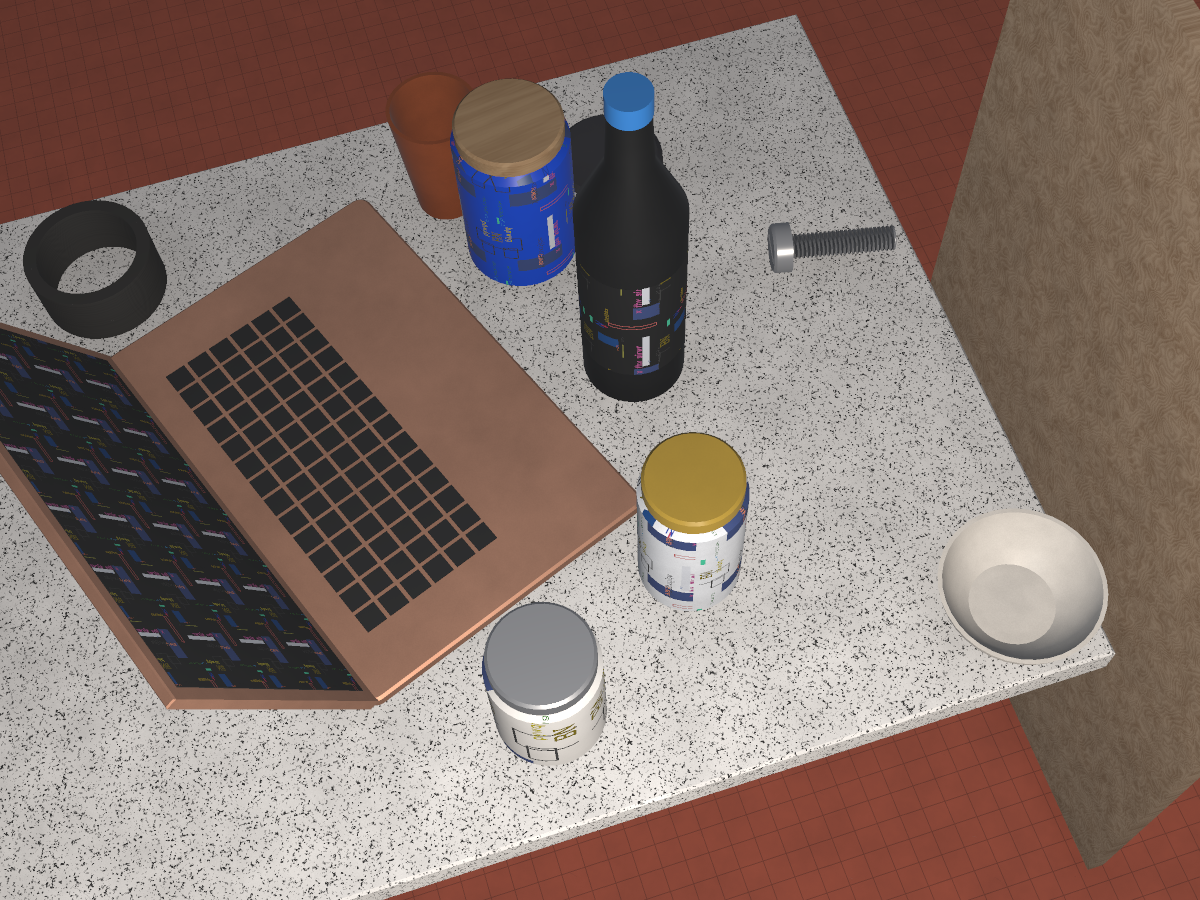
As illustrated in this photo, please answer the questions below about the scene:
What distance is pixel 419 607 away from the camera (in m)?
1.08

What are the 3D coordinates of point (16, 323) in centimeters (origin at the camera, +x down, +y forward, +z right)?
(-9.8, 121.2, -45.0)

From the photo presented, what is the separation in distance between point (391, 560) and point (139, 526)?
18.2cm

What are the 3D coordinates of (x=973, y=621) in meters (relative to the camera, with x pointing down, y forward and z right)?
(0.117, 1.071, 0.255)

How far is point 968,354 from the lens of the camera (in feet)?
5.84

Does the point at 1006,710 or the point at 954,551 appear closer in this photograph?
the point at 954,551

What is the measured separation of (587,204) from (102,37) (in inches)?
71.41

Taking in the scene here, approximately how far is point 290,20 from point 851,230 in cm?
160.8

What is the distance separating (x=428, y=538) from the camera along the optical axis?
1.10 m

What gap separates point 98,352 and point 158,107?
141.7cm

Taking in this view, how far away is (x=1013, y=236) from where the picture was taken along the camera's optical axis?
156.8cm

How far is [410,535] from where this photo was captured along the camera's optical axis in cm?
110.5

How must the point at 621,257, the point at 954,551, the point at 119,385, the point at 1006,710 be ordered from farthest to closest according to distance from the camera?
1. the point at 1006,710
2. the point at 119,385
3. the point at 954,551
4. the point at 621,257

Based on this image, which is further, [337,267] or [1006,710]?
[1006,710]

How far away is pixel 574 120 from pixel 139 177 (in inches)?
51.97

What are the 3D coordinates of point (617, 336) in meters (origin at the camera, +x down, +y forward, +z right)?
(-0.078, 1.086, 0.012)

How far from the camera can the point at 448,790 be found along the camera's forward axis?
103.3 centimetres

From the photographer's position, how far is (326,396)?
115.9 cm

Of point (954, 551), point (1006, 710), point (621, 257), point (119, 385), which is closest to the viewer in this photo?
point (621, 257)

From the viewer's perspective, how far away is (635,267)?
3.310ft

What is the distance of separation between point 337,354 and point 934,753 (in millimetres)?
1088

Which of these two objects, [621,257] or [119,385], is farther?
[119,385]

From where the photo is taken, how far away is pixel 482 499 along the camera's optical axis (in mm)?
1117
